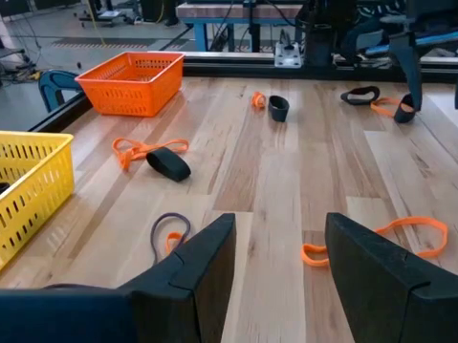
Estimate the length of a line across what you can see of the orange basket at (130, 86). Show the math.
True span: about 15.4 cm
Opposite edges: (80, 84), (181, 84)
Span in pixels = 181 - 80 = 101 px
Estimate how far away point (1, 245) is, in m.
0.225
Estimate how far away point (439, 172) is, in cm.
33.6
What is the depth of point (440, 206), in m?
0.290
